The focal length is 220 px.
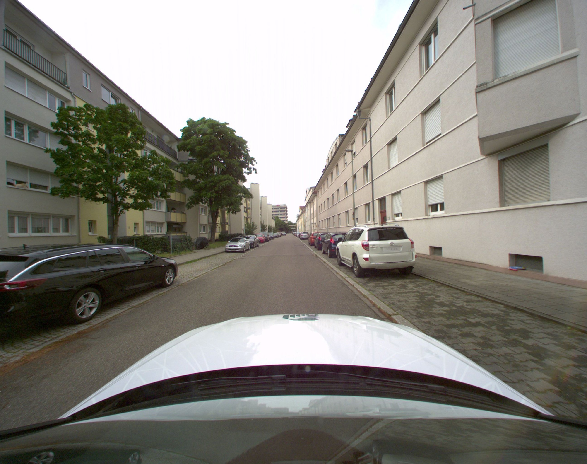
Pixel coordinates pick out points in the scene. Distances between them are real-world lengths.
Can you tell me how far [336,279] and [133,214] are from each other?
921 inches

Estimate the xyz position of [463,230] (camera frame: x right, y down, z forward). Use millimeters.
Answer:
(5705, -23, 7572)

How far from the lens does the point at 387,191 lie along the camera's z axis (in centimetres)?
1332

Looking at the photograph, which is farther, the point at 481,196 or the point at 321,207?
the point at 321,207

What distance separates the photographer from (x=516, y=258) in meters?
6.01

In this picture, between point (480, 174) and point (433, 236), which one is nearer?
point (480, 174)

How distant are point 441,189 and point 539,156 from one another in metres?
3.51

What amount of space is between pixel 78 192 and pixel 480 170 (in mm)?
19365

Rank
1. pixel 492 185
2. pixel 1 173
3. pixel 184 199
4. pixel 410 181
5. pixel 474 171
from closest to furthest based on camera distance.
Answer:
pixel 492 185 < pixel 474 171 < pixel 410 181 < pixel 1 173 < pixel 184 199

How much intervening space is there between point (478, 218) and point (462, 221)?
612 millimetres

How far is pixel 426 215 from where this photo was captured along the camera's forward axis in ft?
31.8

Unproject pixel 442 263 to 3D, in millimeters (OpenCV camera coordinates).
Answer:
(5427, 1198, 8200)

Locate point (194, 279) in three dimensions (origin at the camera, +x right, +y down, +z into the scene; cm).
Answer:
(-374, 174, 796)

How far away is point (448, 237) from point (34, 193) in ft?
74.2

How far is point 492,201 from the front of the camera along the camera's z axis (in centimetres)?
644

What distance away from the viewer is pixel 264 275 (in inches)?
307

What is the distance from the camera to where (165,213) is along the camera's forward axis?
2757 centimetres

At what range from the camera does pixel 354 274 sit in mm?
7482

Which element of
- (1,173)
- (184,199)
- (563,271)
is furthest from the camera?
(184,199)

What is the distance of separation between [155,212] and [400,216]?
26008mm

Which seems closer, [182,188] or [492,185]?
[492,185]

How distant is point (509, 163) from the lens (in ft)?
19.8

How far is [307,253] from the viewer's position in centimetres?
1564
